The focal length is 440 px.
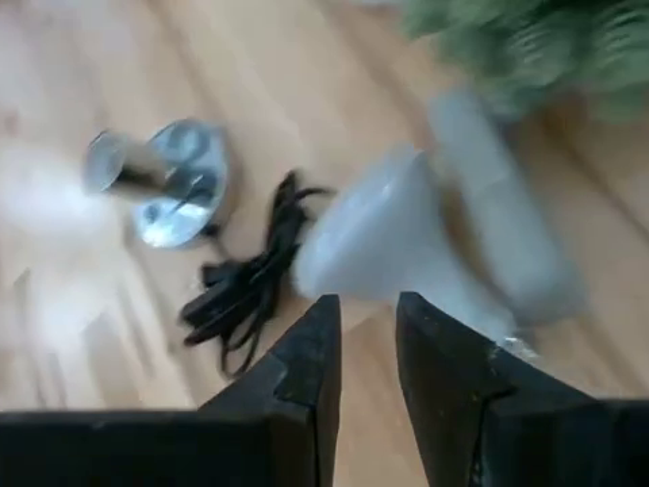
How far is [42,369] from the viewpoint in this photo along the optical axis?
1.389 feet

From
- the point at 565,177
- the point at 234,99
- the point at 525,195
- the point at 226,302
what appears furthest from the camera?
the point at 234,99

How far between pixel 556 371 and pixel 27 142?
0.543 m

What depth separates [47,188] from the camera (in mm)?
449

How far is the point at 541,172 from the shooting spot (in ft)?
0.770

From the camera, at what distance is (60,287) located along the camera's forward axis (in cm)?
42.4

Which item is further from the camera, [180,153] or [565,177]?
[180,153]

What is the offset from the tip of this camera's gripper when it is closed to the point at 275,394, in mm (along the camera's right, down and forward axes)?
(-18, 3, -49)

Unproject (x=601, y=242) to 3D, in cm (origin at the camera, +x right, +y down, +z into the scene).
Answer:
(14.0, 0.0, 21.9)

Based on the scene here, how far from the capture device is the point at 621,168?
0.217 metres

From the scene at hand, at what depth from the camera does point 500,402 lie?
57mm

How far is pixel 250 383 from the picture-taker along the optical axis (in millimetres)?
63

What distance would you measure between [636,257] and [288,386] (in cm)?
21.8

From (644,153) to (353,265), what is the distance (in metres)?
0.155

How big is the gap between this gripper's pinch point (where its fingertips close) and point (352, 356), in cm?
17.6

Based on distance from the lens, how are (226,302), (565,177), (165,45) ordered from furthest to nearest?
(165,45), (226,302), (565,177)

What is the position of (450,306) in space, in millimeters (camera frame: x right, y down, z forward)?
(55, 28, 191)

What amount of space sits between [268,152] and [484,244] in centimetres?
17.8

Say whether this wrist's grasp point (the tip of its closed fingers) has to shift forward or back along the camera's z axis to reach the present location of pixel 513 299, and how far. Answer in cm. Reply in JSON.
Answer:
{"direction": "forward", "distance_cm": 8.3}

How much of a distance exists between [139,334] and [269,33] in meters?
0.265

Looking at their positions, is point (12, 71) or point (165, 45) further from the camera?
point (12, 71)

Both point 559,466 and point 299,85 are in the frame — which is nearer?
point 559,466

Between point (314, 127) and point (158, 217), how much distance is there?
14.1 centimetres

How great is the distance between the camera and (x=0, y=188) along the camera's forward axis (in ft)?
1.621

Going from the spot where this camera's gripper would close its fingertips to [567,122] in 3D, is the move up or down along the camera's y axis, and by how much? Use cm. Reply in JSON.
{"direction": "up", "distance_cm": 8.3}

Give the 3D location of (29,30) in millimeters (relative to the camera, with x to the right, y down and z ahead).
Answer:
(-343, -247, 502)

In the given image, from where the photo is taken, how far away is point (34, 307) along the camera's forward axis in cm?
44.0
